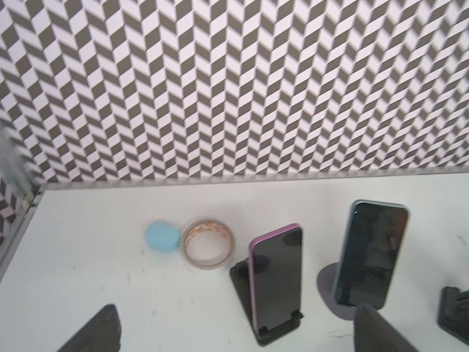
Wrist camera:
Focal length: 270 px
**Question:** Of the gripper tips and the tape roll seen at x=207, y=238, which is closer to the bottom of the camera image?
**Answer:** The gripper tips.

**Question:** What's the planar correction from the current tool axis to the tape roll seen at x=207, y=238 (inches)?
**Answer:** Left by 1.4 in and down by 9.9 in.

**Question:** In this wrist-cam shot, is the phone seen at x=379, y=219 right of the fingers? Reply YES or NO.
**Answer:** YES.

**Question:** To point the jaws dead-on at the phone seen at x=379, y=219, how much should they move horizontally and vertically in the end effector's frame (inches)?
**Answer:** Right by 7.5 in and down by 5.2 in.

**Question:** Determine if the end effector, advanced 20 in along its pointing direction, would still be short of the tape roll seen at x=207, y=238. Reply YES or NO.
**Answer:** NO.

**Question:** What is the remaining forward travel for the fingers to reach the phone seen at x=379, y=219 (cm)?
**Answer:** 21.8 cm.

